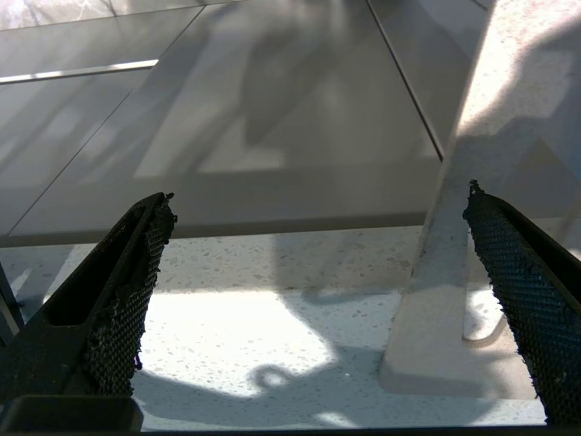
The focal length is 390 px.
nearest pick (the spot at (351, 175), the spot at (115, 335)): the spot at (115, 335)
the spot at (68, 31) depth estimate: 82.1 cm
the spot at (189, 339) vs the spot at (282, 42) nearer camera: the spot at (189, 339)
distance from camera to the spot at (66, 380): 6.4 cm
Euclidean the spot at (282, 42)–the spot at (68, 31): 56.7 cm
est. distance the spot at (66, 380) to the spot at (351, 175): 23.9 cm
the spot at (14, 238) depth estimate: 26.4 cm
